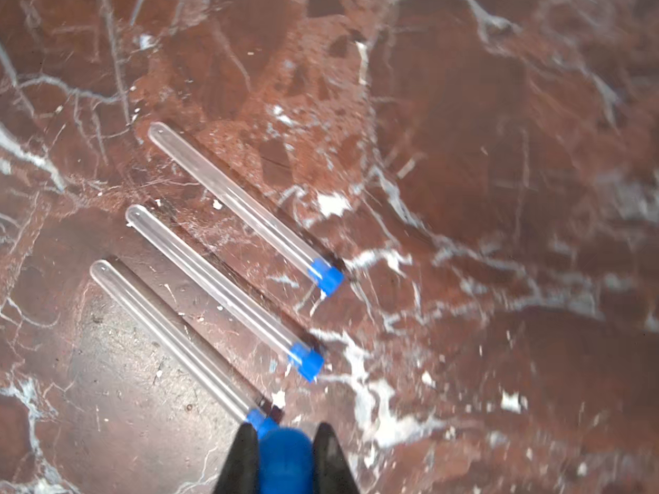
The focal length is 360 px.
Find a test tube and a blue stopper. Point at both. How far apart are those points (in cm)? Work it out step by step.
Test tube: pixel (309, 262), depth ≈ 22.6 cm
Blue stopper: pixel (284, 464), depth ≈ 8.5 cm
Difference across the image ≈ 3.9 cm
Depth difference = 22.6 − 8.5 = 14.1 cm
Straight-line distance = √(difference across the image² + depth difference²) = √(3.9² + 14.1²) = 14.6 cm
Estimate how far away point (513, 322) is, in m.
0.219
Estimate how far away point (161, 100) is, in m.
0.253
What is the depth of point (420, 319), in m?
0.226
